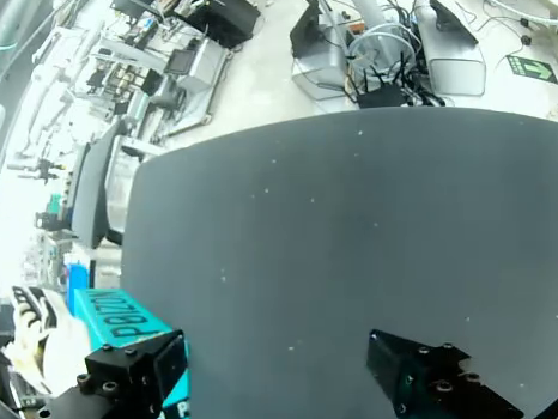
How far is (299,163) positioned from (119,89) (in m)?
3.93

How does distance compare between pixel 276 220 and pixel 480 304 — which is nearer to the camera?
pixel 480 304

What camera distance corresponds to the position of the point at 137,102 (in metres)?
2.65

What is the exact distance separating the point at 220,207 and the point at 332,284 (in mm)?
220

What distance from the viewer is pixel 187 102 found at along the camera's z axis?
1.99 m

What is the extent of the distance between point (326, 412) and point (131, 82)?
413.1 centimetres

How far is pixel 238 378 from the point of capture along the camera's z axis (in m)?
0.31

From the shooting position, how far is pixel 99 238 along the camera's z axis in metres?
1.06

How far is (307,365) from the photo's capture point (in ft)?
0.84

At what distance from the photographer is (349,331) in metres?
0.24

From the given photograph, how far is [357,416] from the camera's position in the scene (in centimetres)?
20.4

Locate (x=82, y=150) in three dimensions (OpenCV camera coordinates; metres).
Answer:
(-2.234, -0.787, 2.209)

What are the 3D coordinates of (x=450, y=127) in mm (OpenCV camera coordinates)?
(183, -96, 217)

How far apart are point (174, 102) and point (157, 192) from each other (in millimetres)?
1938

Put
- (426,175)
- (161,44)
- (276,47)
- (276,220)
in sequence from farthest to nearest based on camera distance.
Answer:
(161,44), (276,47), (276,220), (426,175)

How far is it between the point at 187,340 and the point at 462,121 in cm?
53.3

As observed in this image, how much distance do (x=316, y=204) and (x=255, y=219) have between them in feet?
0.31

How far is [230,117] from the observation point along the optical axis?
1665mm

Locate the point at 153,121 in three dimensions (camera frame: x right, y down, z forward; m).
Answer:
(-1.460, -1.097, 2.628)

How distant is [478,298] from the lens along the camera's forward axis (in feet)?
0.56

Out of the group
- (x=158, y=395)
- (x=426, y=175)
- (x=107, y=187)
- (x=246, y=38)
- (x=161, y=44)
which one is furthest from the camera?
(x=161, y=44)

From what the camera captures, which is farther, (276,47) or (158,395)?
(276,47)

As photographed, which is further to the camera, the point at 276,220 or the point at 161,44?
the point at 161,44
